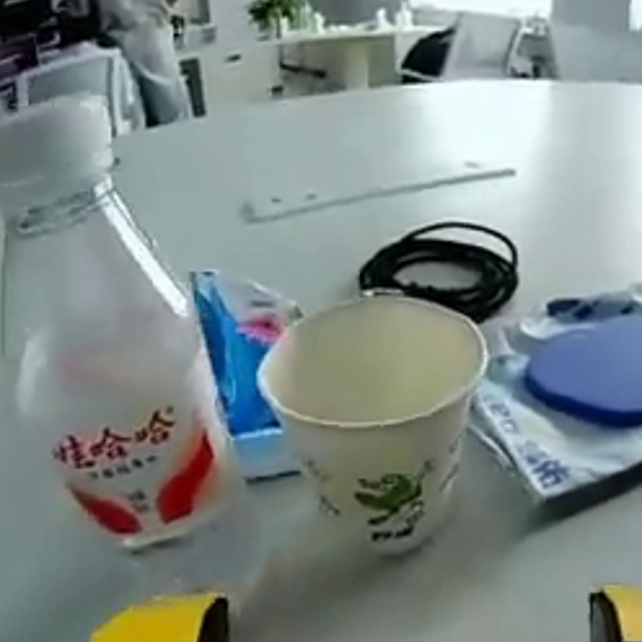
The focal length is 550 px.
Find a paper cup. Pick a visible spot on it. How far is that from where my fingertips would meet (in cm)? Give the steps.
Where the fingertips would meet: pixel (381, 581), depth ≈ 12.4 cm
Paper cup: pixel (371, 379), depth ≈ 20.0 cm
Ahead = object depth - fingertip depth = 20.0 - 12.4 = 7.6 cm
Right of the fingertips ≈ -0.5 cm
Down from the fingertips ≈ -4.7 cm
Total distance = sqrt(ahead^2 + right^2 + down^2) = sqrt(7.6^2 + (-0.5)^2 + (-4.7)^2) = 8.9 cm
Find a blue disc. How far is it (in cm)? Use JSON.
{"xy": [617, 374], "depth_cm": 27.4}
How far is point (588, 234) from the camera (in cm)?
44.0
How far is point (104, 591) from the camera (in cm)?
19.0
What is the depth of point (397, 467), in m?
0.167
